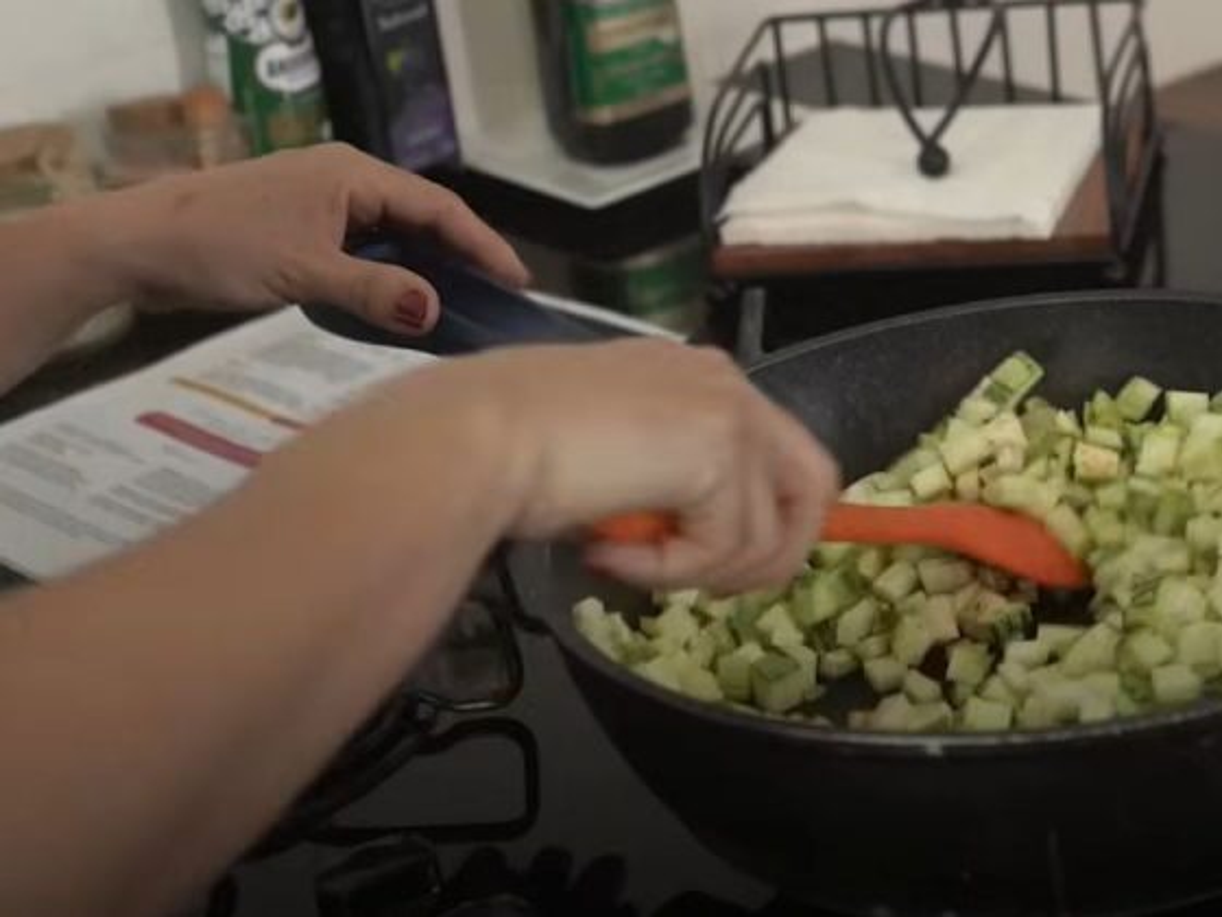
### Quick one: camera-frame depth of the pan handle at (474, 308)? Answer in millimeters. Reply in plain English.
Measured from the camera, the pan handle at (474, 308) is 935 millimeters away.

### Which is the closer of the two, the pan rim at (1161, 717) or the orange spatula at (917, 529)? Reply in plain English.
For the pan rim at (1161, 717) versus the orange spatula at (917, 529), closer to the camera is the pan rim.

